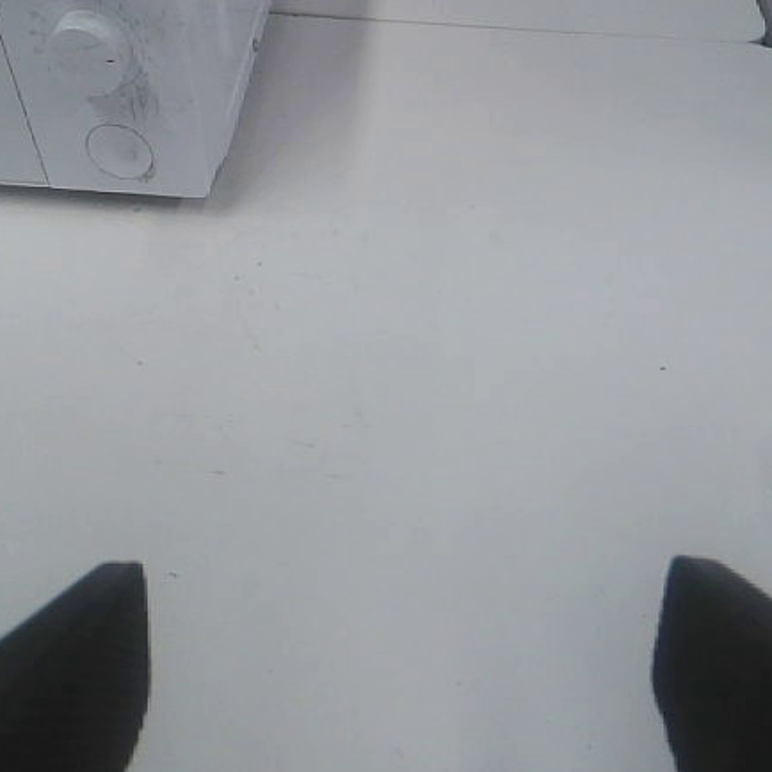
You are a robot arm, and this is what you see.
Q: How far is the round button seen at (116, 150) from me, looking through this camera? Give it in cm.
A: Approximately 49.5 cm
Q: What is the depth gap between the gripper fingertips and the microwave seen at (109, 96), along the approach direction only? Give it in cm.
A: Approximately 39.3 cm
Q: To center the gripper's aim on the round button seen at (116, 150), which vertical direction in the camera picture?
A: Up
Q: vertical offset of the microwave seen at (109, 96) from the tool axis in the gripper's frame? Give it in cm.
A: 5.0 cm up
Q: Please report the left/right offset of the microwave seen at (109, 96) from the gripper. Give it in cm.
A: 14.6 cm left
Q: Which direction and how far sideways to align the fingertips with the round button seen at (116, 150)? Give it in cm.
A: 15.1 cm left
